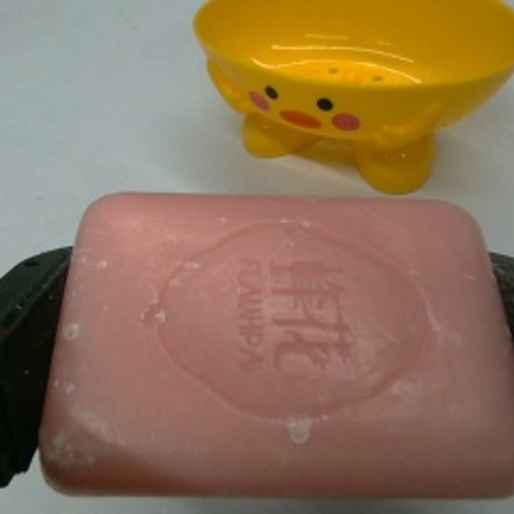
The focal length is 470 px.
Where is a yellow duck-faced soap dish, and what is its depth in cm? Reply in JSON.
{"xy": [365, 71], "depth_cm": 20.0}
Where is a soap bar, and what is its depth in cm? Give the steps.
Position in the image: (285, 365)
Endpoints: (55, 342), (512, 349)
Apparent size = √((512 − 55)² + (349 − 342)²) = 457 px
Actual size ≈ 7.3 cm
Distance from the camera = focal length × actual size ÷ apparent size = 470 × 7.3 ÷ 457 = 7.5 cm
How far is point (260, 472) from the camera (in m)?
0.064
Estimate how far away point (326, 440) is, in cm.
6.5
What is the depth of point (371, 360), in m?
0.070
